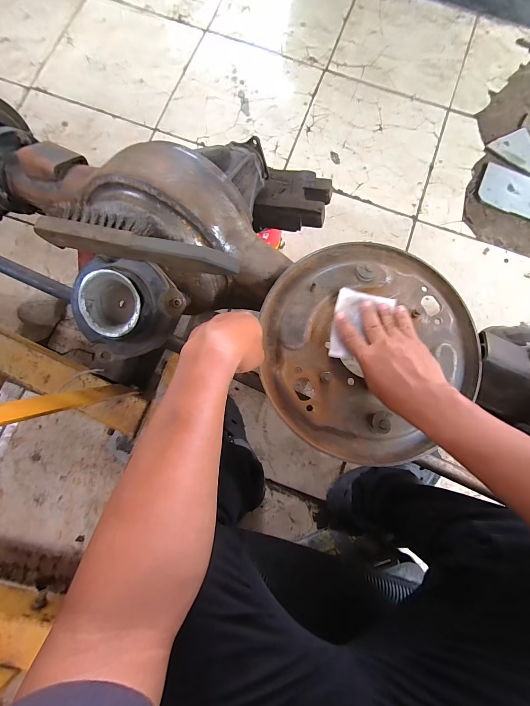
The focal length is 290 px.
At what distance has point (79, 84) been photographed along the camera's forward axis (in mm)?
805

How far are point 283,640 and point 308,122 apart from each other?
1.107 metres

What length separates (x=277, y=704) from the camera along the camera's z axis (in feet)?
0.889

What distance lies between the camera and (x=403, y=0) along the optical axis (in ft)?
2.902

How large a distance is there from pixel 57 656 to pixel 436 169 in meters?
1.141

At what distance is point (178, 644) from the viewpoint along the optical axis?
0.259 metres

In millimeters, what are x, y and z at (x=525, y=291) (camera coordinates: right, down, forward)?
(700, -167, 791)

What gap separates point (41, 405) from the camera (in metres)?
0.355

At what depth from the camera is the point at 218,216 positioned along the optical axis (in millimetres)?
384

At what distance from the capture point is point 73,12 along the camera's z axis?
2.712 feet

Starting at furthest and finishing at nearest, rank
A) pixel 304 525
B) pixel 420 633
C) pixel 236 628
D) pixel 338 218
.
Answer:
pixel 338 218 > pixel 304 525 > pixel 420 633 > pixel 236 628

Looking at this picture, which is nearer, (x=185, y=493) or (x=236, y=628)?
(x=185, y=493)

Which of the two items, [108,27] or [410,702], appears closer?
[410,702]

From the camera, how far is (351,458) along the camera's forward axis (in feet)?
1.233

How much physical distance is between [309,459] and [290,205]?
22.18 inches

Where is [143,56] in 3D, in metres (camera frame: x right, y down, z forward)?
(-0.344, -0.837, 0.830)

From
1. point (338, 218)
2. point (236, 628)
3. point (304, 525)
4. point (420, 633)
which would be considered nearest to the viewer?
point (236, 628)

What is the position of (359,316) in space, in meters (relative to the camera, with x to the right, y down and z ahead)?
(0.130, -0.051, 0.405)

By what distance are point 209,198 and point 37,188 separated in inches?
10.77

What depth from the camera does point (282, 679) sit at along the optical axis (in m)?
0.280

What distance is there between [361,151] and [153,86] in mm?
613

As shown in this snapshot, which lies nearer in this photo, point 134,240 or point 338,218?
point 134,240

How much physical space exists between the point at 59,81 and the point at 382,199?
3.098ft
